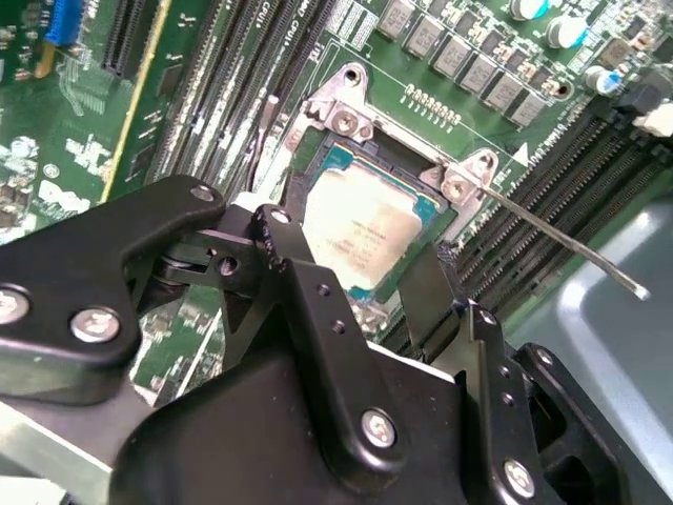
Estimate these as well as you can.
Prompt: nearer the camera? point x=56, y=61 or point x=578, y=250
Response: point x=578, y=250

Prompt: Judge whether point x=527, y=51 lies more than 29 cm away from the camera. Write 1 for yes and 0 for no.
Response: 0

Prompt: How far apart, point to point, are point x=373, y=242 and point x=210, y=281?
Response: approx. 7.5 cm

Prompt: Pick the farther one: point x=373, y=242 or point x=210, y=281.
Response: point x=373, y=242

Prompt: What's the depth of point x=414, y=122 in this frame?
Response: approx. 14.4 cm

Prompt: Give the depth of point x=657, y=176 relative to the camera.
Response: approx. 14.7 cm

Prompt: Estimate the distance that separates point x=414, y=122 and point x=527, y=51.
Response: approx. 4.0 cm

